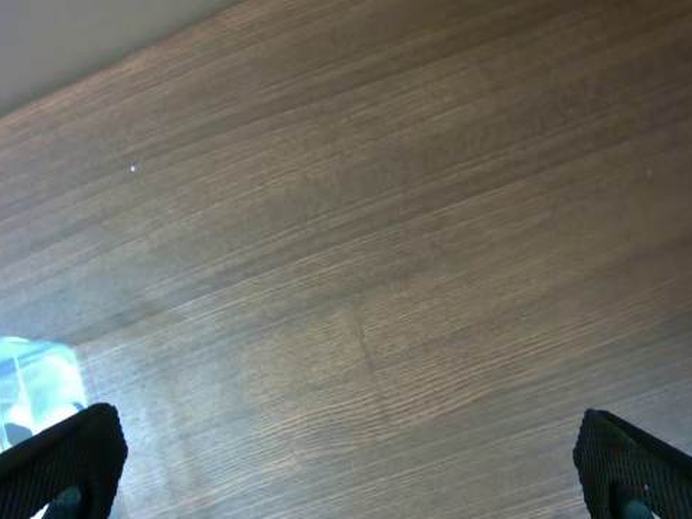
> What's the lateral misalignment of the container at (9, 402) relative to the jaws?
left 27.9 centimeters
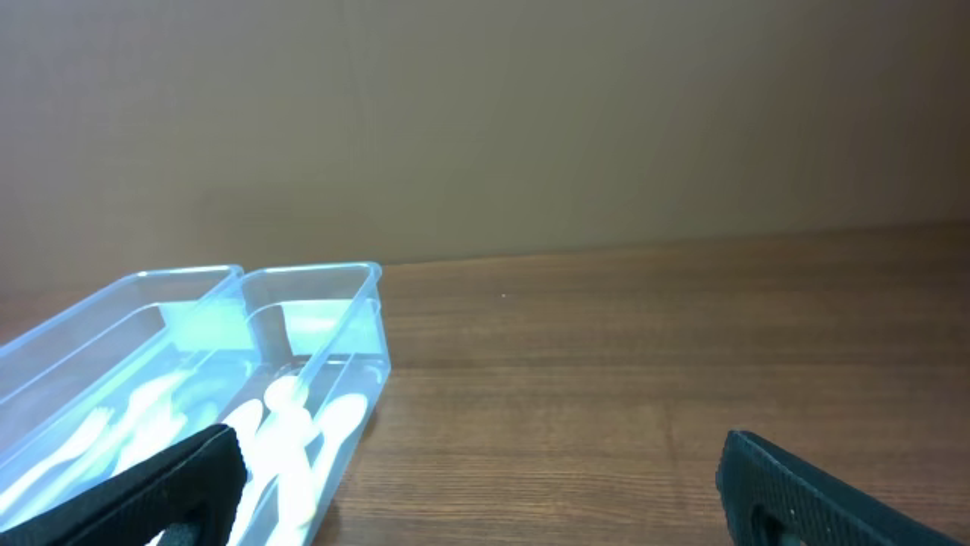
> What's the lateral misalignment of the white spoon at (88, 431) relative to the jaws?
left 31.8 centimeters
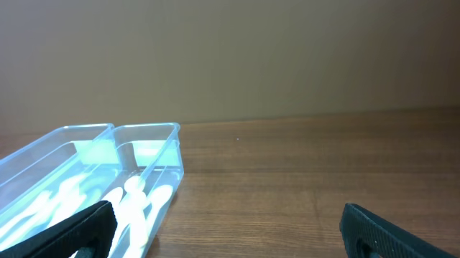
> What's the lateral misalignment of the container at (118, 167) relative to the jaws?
left 22.3 centimeters
